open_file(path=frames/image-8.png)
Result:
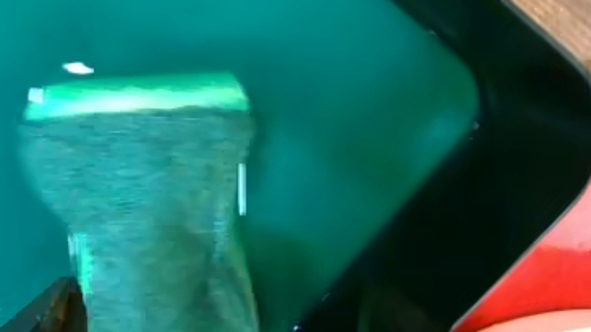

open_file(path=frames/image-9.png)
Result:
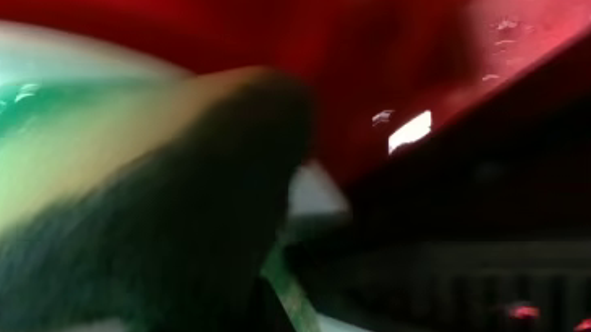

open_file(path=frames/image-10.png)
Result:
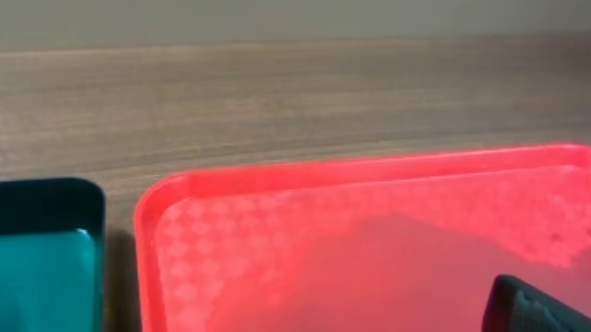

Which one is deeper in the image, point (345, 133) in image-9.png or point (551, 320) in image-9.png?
Point (345, 133) in image-9.png.
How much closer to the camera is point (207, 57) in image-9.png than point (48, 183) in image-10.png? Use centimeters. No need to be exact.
22cm.
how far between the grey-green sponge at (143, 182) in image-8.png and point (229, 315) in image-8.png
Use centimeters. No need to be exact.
5cm.
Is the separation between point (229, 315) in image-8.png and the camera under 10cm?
No.
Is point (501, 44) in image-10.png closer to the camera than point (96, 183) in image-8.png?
No.
